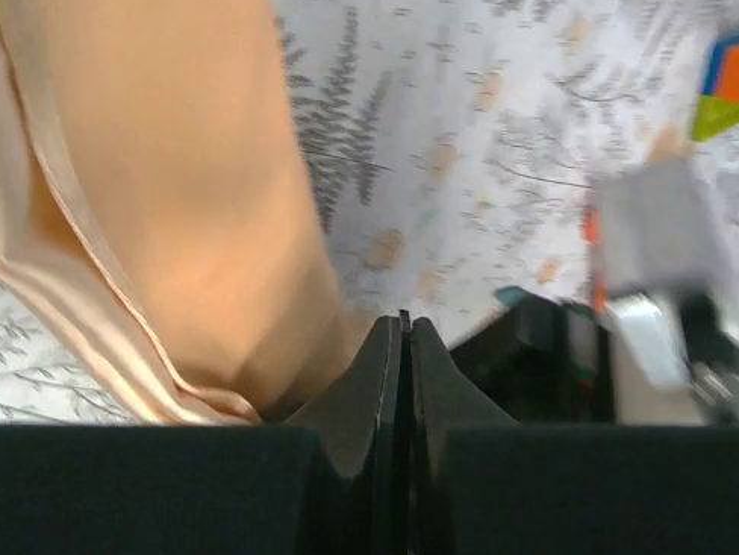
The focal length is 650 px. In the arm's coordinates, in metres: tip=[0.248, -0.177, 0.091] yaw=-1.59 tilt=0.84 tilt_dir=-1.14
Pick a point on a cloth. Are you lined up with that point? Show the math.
Cloth: pixel (495, 35)
Going straight down, the gripper lands at: (252, 224)
Error right in the image ≈ 0.126 m
Error up in the image ≈ 0.029 m
Image right, in the arm's axes = (cos(yaw), sin(yaw)) = (cos(-1.59), sin(-1.59)) = (-0.019, -1.000)
Image up, in the arm's axes = (-sin(yaw), cos(yaw)) = (1.000, -0.019)
Move = error right × image right + error up × image up = 0.126 × (-0.019, -1.000) + 0.029 × (1.000, -0.019) = (0.027, -0.127) m
Goal = tip + move = (0.248, -0.177) + (0.027, -0.127) = (0.275, -0.304) m
Length of the move = √(0.027² + (-0.127)²) = 0.130 m
Lined up (within 0.02 m)? 0.130 ≥ 0.02, so no
